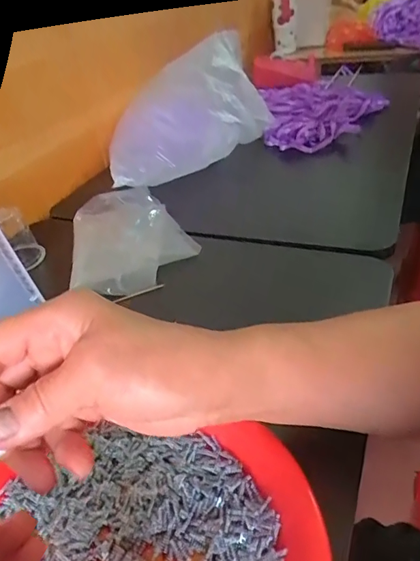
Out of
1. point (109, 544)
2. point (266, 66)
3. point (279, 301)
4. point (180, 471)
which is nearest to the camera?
point (109, 544)

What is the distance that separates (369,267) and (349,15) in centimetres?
116.5

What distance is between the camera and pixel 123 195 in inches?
24.87

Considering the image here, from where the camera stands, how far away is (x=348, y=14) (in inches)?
51.68

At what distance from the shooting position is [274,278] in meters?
0.54

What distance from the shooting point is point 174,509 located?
276 mm

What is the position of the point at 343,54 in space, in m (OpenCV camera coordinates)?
(0.413, -0.701, 1.371)

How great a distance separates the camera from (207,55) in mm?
718

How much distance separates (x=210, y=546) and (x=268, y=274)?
0.33m

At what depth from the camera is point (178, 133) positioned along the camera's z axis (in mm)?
683

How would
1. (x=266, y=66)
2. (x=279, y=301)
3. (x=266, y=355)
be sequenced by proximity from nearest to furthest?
(x=266, y=355) < (x=279, y=301) < (x=266, y=66)

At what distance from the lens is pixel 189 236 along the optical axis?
540 millimetres

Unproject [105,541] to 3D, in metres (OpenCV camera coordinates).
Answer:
(-0.063, 0.157, 0.267)

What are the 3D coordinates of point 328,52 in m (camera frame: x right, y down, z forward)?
(0.374, -0.722, 1.399)

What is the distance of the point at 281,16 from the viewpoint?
3.945ft

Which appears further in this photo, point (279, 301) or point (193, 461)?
point (279, 301)

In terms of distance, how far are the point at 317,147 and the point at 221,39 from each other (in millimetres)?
240

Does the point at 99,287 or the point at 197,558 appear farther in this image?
the point at 99,287

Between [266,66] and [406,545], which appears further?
[266,66]

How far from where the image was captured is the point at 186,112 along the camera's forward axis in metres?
0.68

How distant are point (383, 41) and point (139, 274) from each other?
112.1cm

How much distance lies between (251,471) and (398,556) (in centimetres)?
26.8

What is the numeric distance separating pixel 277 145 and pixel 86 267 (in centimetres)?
40.9
